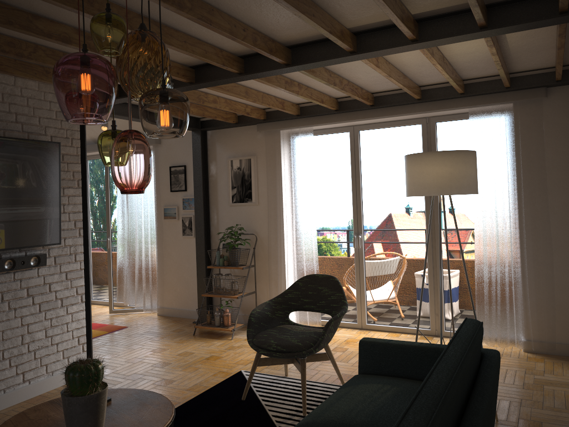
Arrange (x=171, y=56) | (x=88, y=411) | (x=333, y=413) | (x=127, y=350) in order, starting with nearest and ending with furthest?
(x=88, y=411) < (x=333, y=413) < (x=171, y=56) < (x=127, y=350)

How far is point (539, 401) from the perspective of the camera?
3.39 m

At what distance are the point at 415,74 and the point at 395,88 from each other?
520 millimetres

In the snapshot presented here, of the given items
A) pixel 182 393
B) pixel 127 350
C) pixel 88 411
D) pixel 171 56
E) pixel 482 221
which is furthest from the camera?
pixel 127 350

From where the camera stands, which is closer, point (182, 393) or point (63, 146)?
point (182, 393)

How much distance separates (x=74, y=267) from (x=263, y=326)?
1.72 m

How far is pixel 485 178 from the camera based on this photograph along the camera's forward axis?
4543 millimetres

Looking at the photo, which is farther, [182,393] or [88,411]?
[182,393]

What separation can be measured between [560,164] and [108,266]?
550 cm

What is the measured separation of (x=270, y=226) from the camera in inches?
222

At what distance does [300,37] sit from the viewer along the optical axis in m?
3.20

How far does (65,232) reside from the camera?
4.15 m

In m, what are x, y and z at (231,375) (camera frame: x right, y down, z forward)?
(-0.44, 1.53, 4.12)

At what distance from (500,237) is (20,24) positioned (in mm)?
4035

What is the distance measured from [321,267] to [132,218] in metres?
2.73

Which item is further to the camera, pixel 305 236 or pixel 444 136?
pixel 305 236

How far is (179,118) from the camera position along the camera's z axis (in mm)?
1844

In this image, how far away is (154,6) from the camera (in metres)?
2.62

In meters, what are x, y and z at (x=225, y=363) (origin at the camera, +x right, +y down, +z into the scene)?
(-0.53, 1.54, 4.43)

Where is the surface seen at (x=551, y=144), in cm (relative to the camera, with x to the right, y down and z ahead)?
(236, -43, 435)

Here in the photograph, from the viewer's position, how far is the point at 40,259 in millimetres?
3843

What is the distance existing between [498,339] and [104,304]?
5433 mm

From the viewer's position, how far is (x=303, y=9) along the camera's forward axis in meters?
2.49
